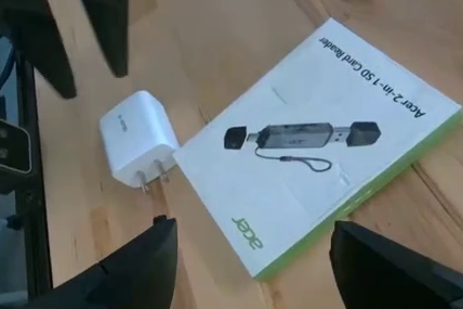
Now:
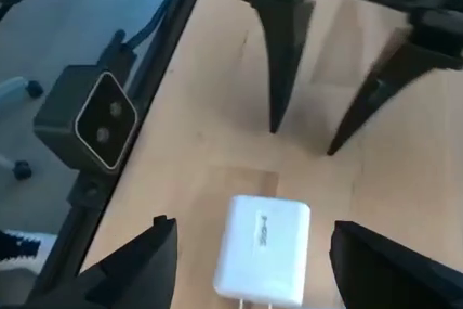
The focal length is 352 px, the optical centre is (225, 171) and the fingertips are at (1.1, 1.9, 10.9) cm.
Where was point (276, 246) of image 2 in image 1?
[134, 124]
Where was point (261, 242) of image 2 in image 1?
[124, 130]
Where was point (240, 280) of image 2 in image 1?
[124, 157]
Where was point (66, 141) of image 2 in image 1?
out of view
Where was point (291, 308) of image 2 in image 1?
[169, 154]
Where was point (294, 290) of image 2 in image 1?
[158, 137]
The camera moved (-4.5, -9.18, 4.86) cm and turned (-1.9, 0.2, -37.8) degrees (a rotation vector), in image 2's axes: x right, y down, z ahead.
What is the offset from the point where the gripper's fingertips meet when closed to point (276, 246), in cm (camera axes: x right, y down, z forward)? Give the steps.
Same point in image 1: (134, 124)
Lens distortion: small
Without the rotation = (134, 124) rotated by (1.9, -0.2, 37.8) degrees = (184, 66)
Disparity in y = 66 − 246 = -180 px
Pixels from centre = 66 − 171 = -105 px
Depth = (focal length × move down − pixels from centre × move ahead) / disparity = (352 × (-9.18) − (-105) × 4.86) / (-180) = (-3231.36 − (-510.3)) / (-180) = -2721.06 / (-180) = 15.1 cm
Right of the camera = (x − centre x) × depth / focal length = (276 − 225) × 15.1 / 352 = 2.2 cm
Down from the camera = (y − centre y) × depth / focal length = (246 − 171) × 15.1 / 352 = 3.2 cm
Offset = (right, down, depth) − fingertips = (2.2, 3.2, 15.1) − (1.1, 1.9, 10.9) = (1.1, 1.3, 4.2) cm
Would closing now pinch that exact spot? no
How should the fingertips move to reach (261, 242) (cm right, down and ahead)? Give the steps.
Same point in image 1: (124, 130)
Lens distortion: small
Without the rotation = (124, 130) rotated by (1.9, -0.2, 37.8) degrees = (172, 65)
Disparity in y = 65 − 242 = -177 px
Pixels from centre = 65 − 171 = -106 px
Depth = (focal length × move down − pixels from centre × move ahead) / disparity = (352 × (-9.18) − (-106) × 4.86) / (-177) = (-3231.36 − (-515.16)) / (-177) = -2716.2 / (-177) = 15.3 cm
Right of the camera = (x − centre x) × depth / focal length = (261 − 225) × 15.3 / 352 = 1.6 cm
Down from the camera = (y − centre y) × depth / focal length = (242 − 171) × 15.3 / 352 = 3.1 cm
Offset = (right, down, depth) − fingertips = (1.6, 3.1, 15.3) − (1.1, 1.9, 10.9) = (0.5, 1.2, 4.4) cm
Would closing now pinch that exact spot? no
